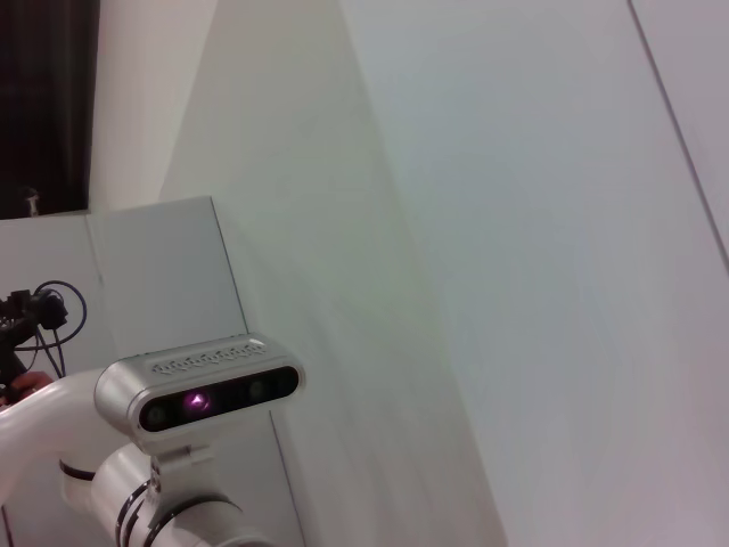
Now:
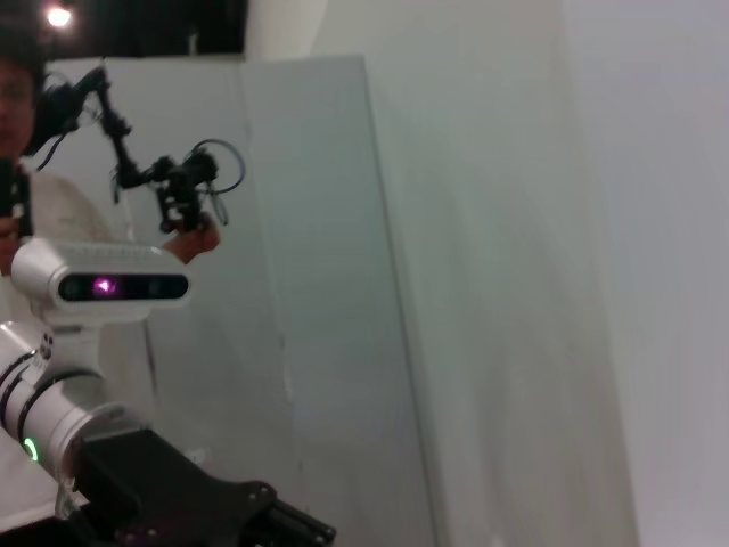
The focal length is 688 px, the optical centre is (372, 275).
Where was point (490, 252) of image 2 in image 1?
[355, 358]
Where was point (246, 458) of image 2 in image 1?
out of view
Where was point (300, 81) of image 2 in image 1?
[151, 226]
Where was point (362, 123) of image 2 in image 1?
[218, 258]
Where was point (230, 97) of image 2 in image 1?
[80, 248]
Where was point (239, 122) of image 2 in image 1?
[92, 271]
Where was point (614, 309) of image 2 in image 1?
[466, 383]
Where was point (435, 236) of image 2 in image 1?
[302, 353]
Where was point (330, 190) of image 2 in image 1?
[193, 326]
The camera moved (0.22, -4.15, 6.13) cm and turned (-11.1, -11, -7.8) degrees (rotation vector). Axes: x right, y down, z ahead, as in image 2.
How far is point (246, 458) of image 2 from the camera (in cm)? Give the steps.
Same point in image 1: out of view, so can't triangulate
Depth by eye ≈ 178.9 cm
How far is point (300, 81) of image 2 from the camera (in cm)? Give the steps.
Same point in image 1: (151, 226)
Lens distortion: small
Corrected for the turn = (151, 226) rotated by (11.1, 11, 7.8) degrees = (302, 72)
Disparity in y = 72 - 81 = -9 px, too small to triangulate
Depth by eye ≈ 175.0 cm
